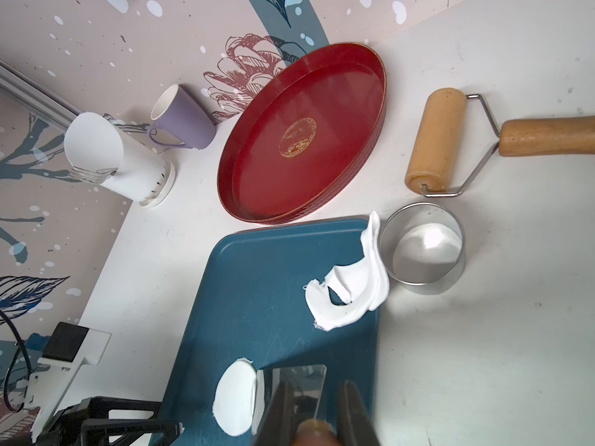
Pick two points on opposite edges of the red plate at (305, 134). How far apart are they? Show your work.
Real size ≈ 29.8 cm
Edge pixels: (237, 218), (374, 52)
Size in pixels = √((374 − 237)² + (218 − 52)²) = 215 px
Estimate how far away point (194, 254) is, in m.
0.46
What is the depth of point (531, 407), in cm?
18.0
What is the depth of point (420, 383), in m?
0.22
